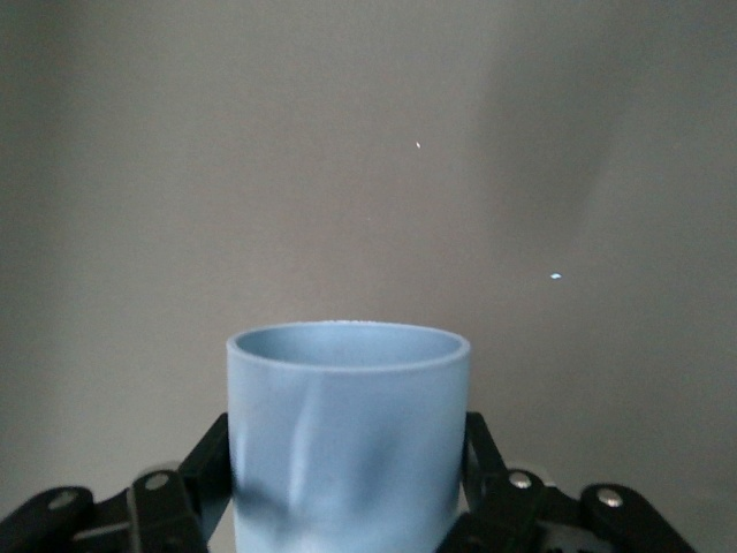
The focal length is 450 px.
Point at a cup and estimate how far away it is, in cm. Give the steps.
Pixel: (347, 411)
Edges: (229, 437), (463, 437)
Span in the image = 463 - 229 = 234 px
True span ~ 7.1 cm
Distance from the camera = focal length * true span / span in the image = 450 * 7.1 / 234 = 13.7 cm
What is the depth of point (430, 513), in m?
0.143
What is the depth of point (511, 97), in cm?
34.3
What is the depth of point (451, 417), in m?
0.139
